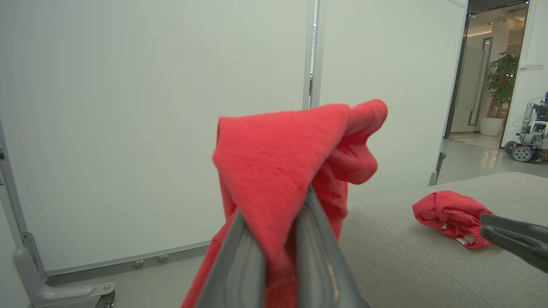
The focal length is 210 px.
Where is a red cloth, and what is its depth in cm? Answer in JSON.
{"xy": [448, 211], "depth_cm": 44.5}
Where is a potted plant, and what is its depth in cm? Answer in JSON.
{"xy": [501, 78], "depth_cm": 362.9}
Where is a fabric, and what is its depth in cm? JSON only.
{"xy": [413, 268], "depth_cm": 45.7}
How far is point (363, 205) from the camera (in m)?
0.67
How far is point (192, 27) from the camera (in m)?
0.66
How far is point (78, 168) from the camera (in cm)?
62.2
